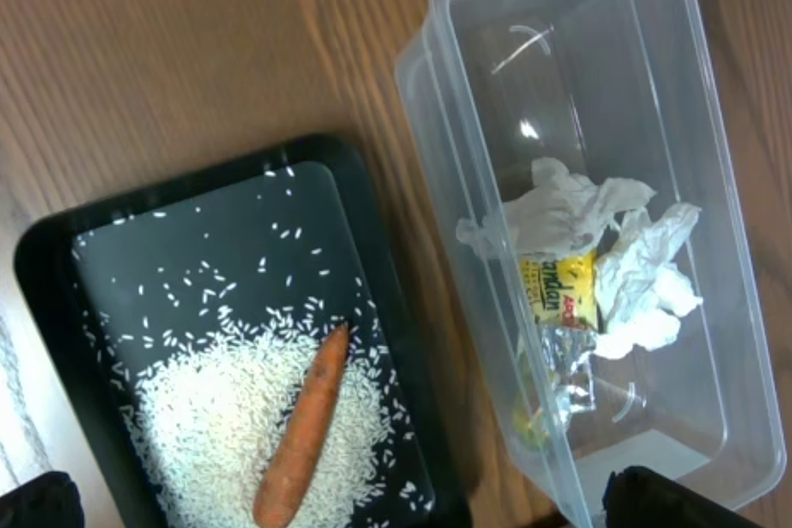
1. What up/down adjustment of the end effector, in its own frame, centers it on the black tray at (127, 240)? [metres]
down: 0.037 m
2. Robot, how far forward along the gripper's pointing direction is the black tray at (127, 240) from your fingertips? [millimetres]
232 mm
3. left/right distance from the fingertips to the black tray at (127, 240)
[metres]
left: 0.122 m
